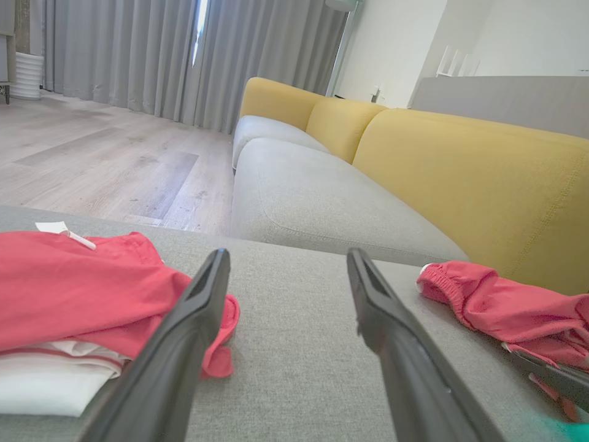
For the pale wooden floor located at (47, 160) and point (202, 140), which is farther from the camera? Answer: The farther one is point (202, 140).
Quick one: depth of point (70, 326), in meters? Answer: 0.156 meters from the camera.
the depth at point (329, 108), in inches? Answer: Point (329, 108) sits about 86.8 inches away.
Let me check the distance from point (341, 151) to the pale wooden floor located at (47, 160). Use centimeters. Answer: It's about 151.1 centimeters.
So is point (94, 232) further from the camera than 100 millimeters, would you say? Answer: Yes.
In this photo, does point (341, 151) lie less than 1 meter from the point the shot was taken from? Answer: No.
